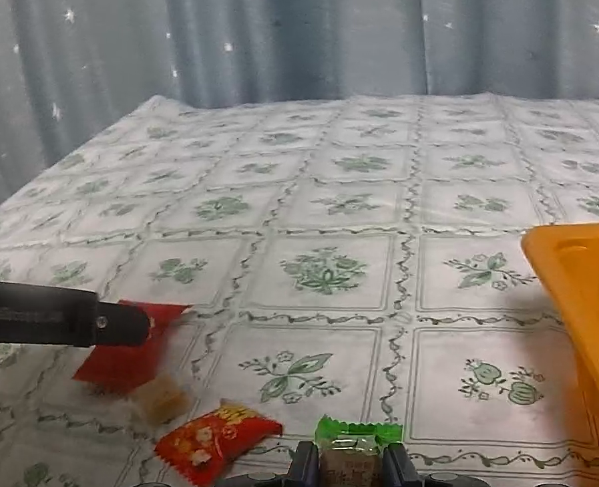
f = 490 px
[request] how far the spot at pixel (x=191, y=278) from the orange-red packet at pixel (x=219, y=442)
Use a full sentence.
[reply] The actual distance between the spot at pixel (x=191, y=278) and the orange-red packet at pixel (x=219, y=442) is close to 15.3 cm.
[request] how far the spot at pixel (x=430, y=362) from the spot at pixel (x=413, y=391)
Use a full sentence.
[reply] The actual distance between the spot at pixel (x=430, y=362) and the spot at pixel (x=413, y=391) is close to 2.1 cm.
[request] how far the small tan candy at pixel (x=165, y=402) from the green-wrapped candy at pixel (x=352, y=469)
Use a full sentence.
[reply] The actual distance between the small tan candy at pixel (x=165, y=402) and the green-wrapped candy at pixel (x=352, y=469) is close to 12.8 cm.
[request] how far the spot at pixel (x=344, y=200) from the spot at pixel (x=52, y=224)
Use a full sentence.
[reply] The actual distance between the spot at pixel (x=344, y=200) and the spot at pixel (x=52, y=224) is close to 28.9 cm.
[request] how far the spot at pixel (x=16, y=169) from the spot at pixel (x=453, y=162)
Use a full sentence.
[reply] The actual distance between the spot at pixel (x=16, y=169) and the spot at pixel (x=453, y=162) is close to 92.2 cm.
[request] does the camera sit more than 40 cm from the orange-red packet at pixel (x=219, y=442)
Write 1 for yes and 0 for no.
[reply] 0
